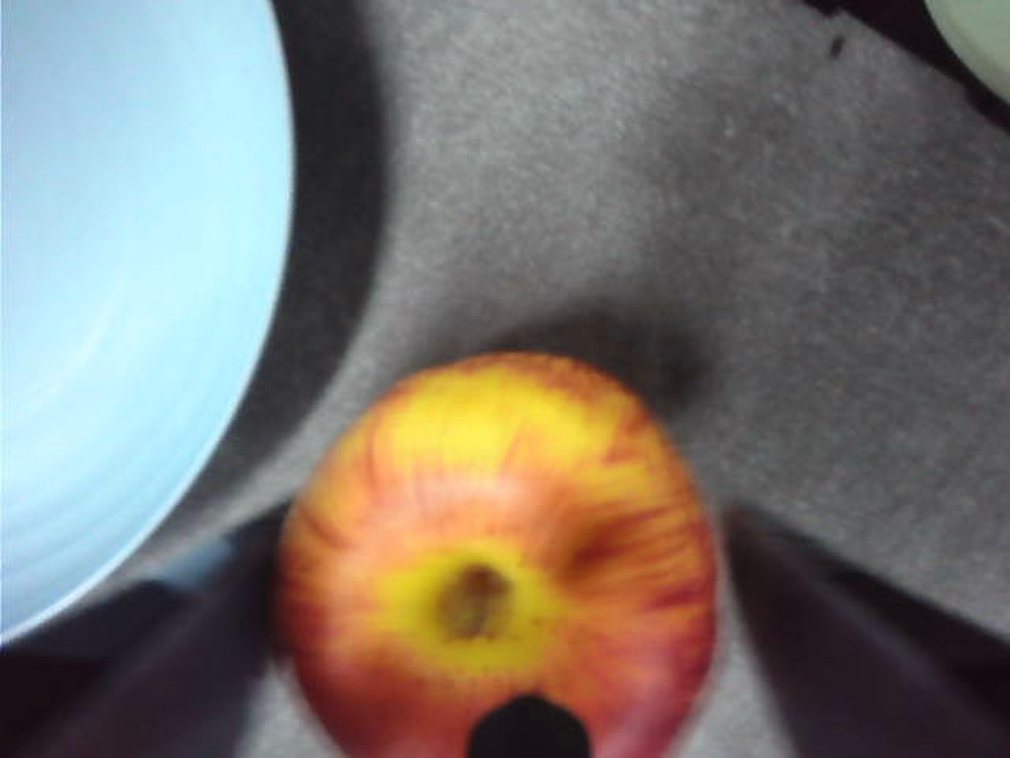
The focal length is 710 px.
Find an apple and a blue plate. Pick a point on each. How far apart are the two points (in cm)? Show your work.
Apple: pixel (496, 544), depth ≈ 9.4 cm
Blue plate: pixel (149, 114), depth ≈ 14.8 cm
Gap in the image plane ≈ 10.6 cm
Depth gap = 14.8 − 9.4 = 5.4 cm
Straight-line distance = √(gap in the image plane² + depth gap²) = √(10.6² + 5.4²) = 11.9 cm
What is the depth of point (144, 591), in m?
0.092
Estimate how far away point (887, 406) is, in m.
0.157
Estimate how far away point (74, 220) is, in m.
0.149
